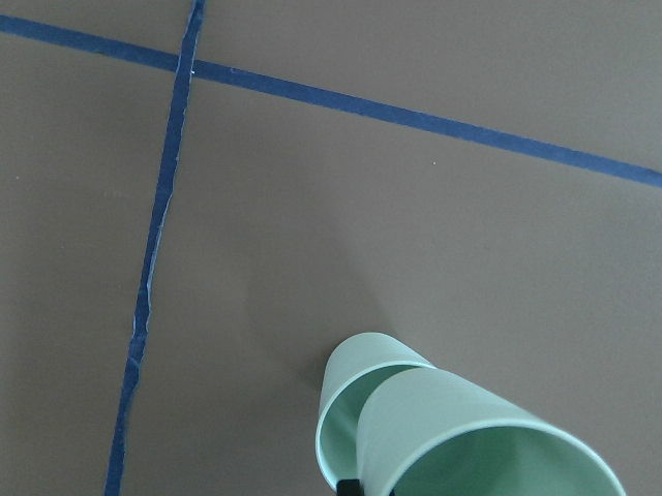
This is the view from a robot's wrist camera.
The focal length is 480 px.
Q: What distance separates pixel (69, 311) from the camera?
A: 11.2 inches
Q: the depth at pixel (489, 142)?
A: 11.5 inches
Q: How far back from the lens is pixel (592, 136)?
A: 11.7 inches
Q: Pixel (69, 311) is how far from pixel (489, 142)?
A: 10.7 inches
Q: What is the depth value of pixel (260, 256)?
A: 11.4 inches
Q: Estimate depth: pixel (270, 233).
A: 11.3 inches
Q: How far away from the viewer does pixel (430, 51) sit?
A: 11.1 inches
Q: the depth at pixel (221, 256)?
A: 11.3 inches
